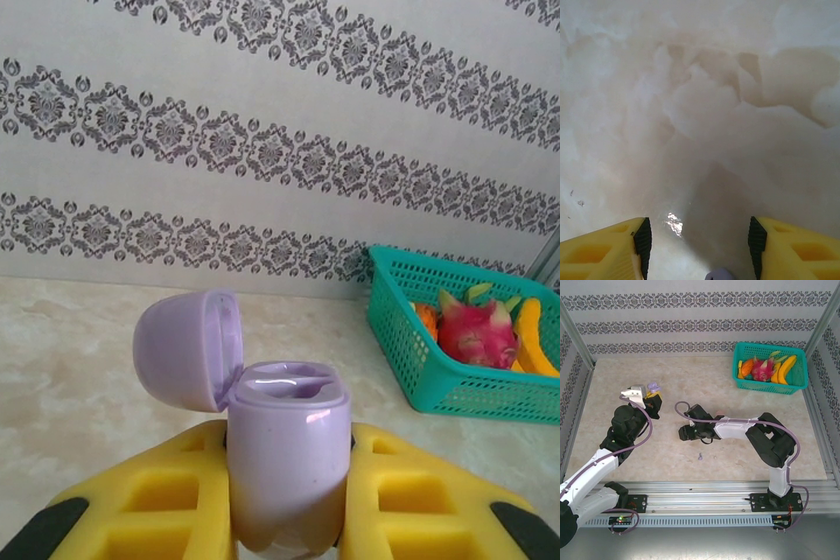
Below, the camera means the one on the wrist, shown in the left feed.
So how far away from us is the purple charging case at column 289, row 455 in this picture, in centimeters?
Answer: The depth is 7.0cm.
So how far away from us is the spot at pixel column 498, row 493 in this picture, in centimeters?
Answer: The depth is 7.0cm.
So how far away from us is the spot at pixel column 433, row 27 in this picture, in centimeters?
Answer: The depth is 52.4cm.
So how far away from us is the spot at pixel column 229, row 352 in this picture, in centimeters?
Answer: The depth is 9.3cm.
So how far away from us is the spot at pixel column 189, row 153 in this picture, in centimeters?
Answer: The depth is 51.8cm.
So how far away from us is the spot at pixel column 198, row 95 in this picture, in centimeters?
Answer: The depth is 48.6cm.
